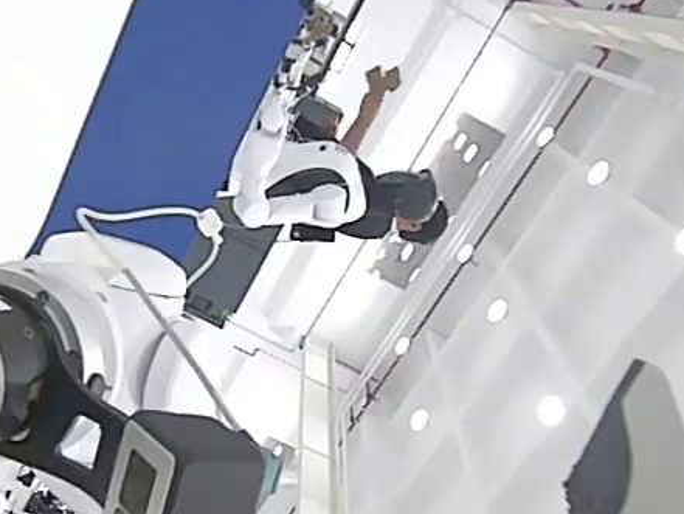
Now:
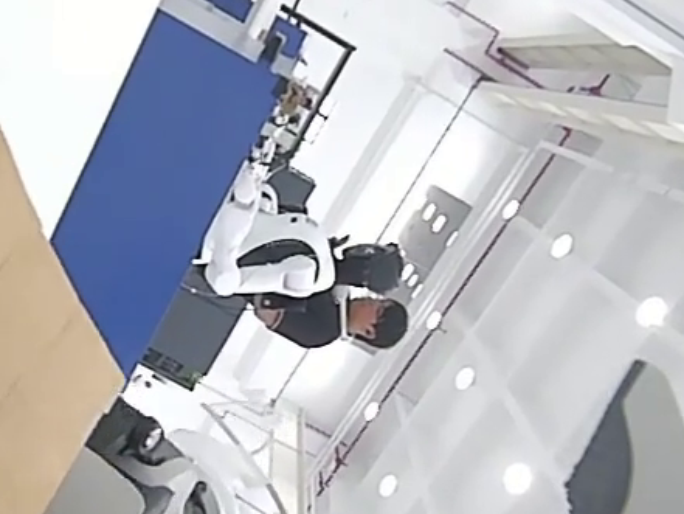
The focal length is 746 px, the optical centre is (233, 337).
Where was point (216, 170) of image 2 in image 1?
[240, 95]
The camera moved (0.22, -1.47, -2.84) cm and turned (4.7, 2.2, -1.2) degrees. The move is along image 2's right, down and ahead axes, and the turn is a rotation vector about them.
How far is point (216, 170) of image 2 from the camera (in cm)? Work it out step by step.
In image 1: (240, 95)
Lens distortion: small
Corrected for the turn = (240, 95) rotated by (-4.7, -2.2, 1.2) degrees = (216, 161)
Disparity in y = 161 - 170 = -9 px, too small to triangulate
Depth by eye ≈ 114.5 cm
